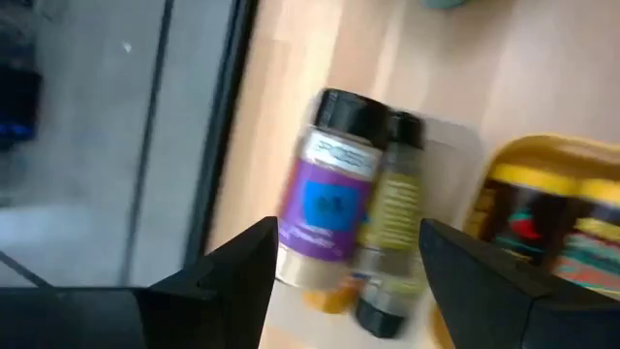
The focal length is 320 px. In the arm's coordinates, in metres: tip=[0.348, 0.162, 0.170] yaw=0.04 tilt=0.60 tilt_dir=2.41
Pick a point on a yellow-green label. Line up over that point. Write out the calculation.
Yellow-green label: at (392, 223)
Where the gripper would land: (397, 217)
Gap right in the image ≈ -0.002 m
Gap up in the image ≈ -0.004 m
Image right, in the arm's axes = (cos(yaw), sin(yaw)) = (cos(0.04), sin(0.04)) = (0.999, 0.040)
Image up, in the arm's axes = (-sin(yaw), cos(yaw)) = (-0.040, 0.999)
Move = gap right × image right + gap up × image up = -0.002 × (0.999, 0.040) + (-0.004) × (-0.040, 0.999) = (-0.002, -0.004) m
Goal = tip + move = (0.348, 0.162) + (-0.002, -0.004) = (0.346, 0.158) m
Length of the move = √((-0.002)² + (-0.004)²) = 0.004 m
Lined up before the move (within 0.02 m)? 0.004 < 0.02, so yes
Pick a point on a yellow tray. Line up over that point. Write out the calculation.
Yellow tray: at (552, 165)
Where the gripper would land: (397, 217)
Gap right in the image ≈ 0.086 m
Gap up in the image ≈ 0.031 m
Image right, in the arm's axes = (cos(yaw), sin(yaw)) = (cos(0.04), sin(0.04)) = (0.999, 0.040)
Image up, in the arm's axes = (-sin(yaw), cos(yaw)) = (-0.040, 0.999)
Move = gap right × image right + gap up × image up = 0.086 × (0.999, 0.040) + 0.031 × (-0.040, 0.999) = (0.085, 0.034) m
Goal = tip + move = (0.348, 0.162) + (0.085, 0.034) = (0.433, 0.196) m
Length of the move = √(0.085² + 0.034²) = 0.092 m
Lined up before the move (within 0.02 m)? 0.092 ≥ 0.02, so no
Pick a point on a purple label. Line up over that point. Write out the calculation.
Purple label: at (325, 205)
Where the gripper would land: (397, 217)
Gap right in the image ≈ -0.032 m
Gap up in the image ≈ 0.007 m
Image right, in the arm's axes = (cos(yaw), sin(yaw)) = (cos(0.04), sin(0.04)) = (0.999, 0.040)
Image up, in the arm's axes = (-sin(yaw), cos(yaw)) = (-0.040, 0.999)
Move = gap right × image right + gap up × image up = -0.032 × (0.999, 0.040) + 0.007 × (-0.040, 0.999) = (-0.032, 0.006) m
Goal = tip + move = (0.348, 0.162) + (-0.032, 0.006) = (0.316, 0.168) m
Length of the move = √((-0.032)² + 0.006²) = 0.033 m
Lined up before the move (within 0.02 m)? 0.033 ≥ 0.02, so no
